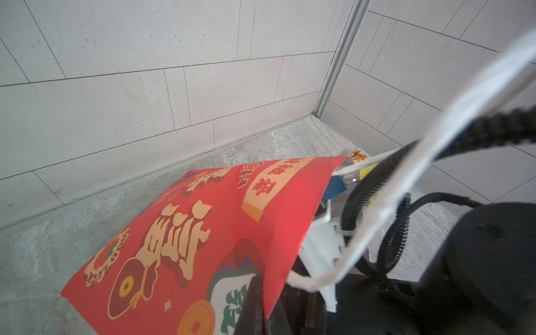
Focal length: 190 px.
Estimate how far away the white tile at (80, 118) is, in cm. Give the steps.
True size ≈ 12.2 cm
Edge pixels: (73, 79), (87, 154)
Size in pixels = √((87 - 73)² + (154 - 79)²) = 76 px
Distance = focal length × true size / size in pixels = 190 × 12.2 / 76 = 30.5 cm
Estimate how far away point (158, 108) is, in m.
0.38
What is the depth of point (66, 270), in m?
0.28
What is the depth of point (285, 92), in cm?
60.1
